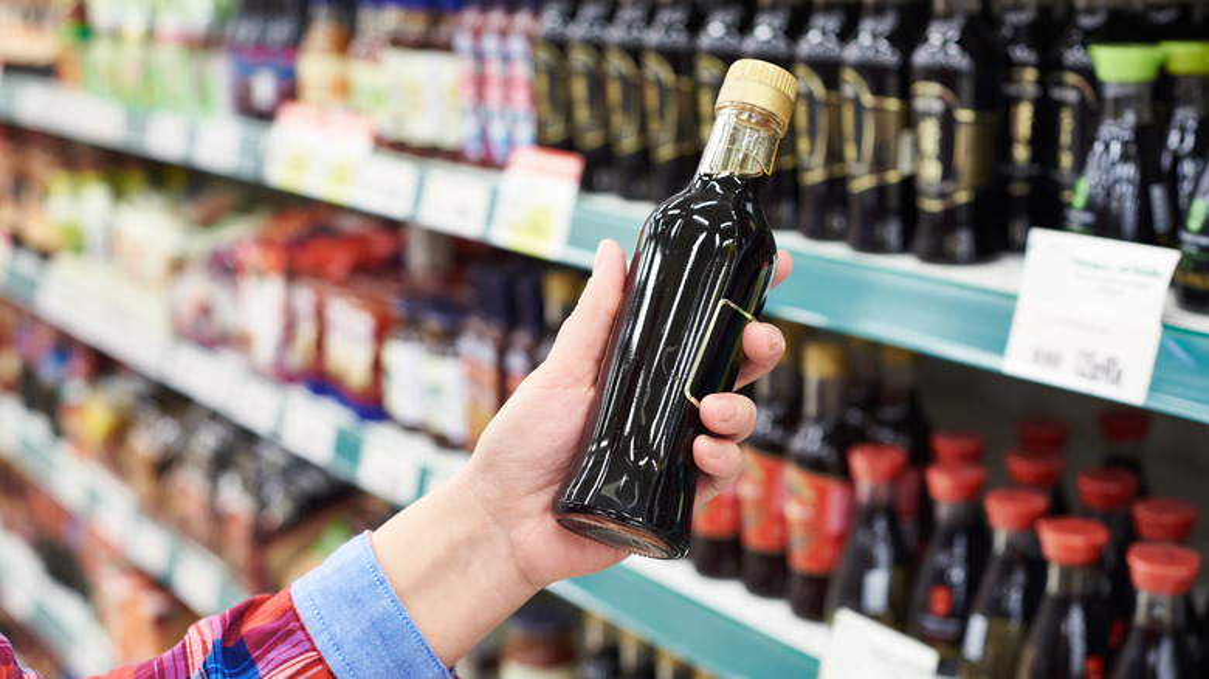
Operator: Can u tell how long the gold bottle cap at column 760, row 87 is
Robot: 31 mm
Operator: Any idea how wide the glass bottle at column 679, row 329 is?
(A) 53 mm
(B) 80 mm
Robot: A
Operator: i need the depth for the gold bottle cap at column 760, row 87
(A) 1036 mm
(B) 1536 mm
(C) 699 mm
Robot: C
